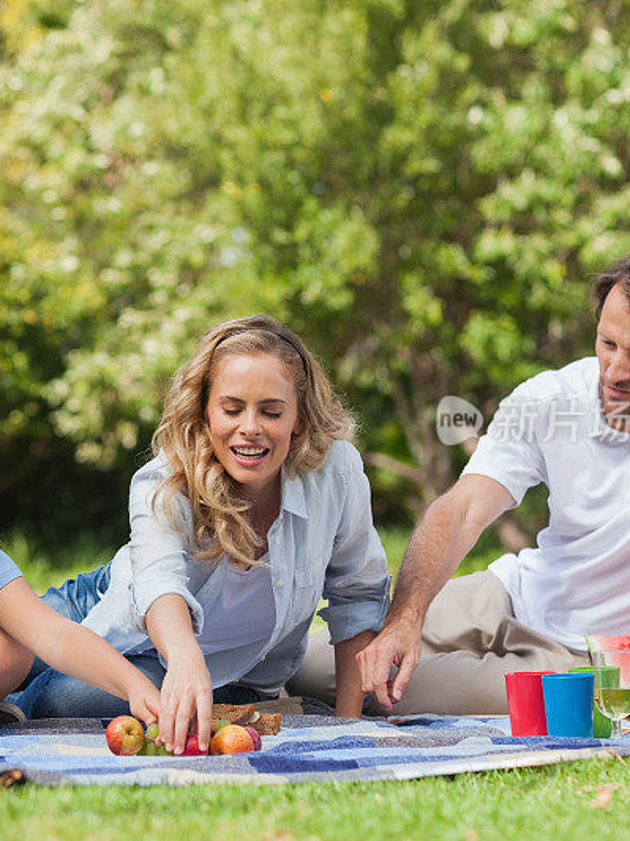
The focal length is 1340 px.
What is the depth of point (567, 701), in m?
3.861
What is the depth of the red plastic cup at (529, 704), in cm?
394.5
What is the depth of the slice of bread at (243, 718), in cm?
379.5
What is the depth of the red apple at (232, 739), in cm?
353.9
